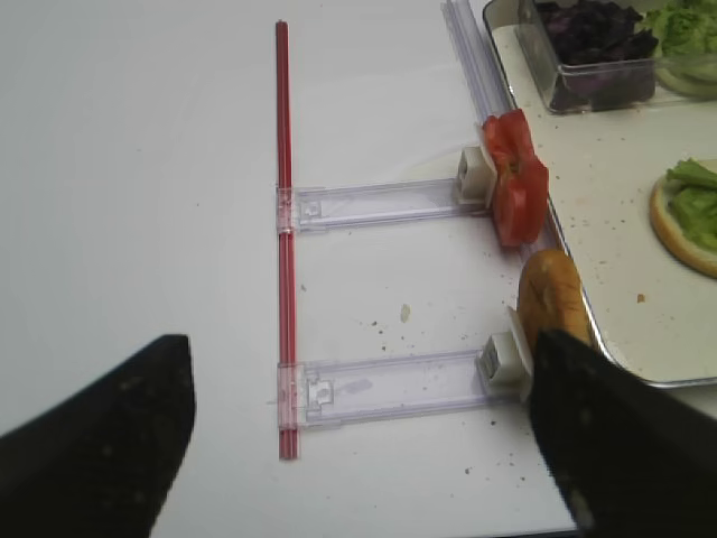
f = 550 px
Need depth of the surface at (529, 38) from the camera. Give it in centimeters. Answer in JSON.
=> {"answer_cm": 41.6}
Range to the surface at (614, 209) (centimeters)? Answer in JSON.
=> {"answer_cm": 35.7}
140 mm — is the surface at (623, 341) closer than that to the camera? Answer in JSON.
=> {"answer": false}
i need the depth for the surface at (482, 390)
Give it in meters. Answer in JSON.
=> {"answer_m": 0.303}
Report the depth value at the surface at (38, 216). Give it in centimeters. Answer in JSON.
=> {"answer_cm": 36.5}
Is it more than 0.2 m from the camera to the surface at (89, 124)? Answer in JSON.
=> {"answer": true}
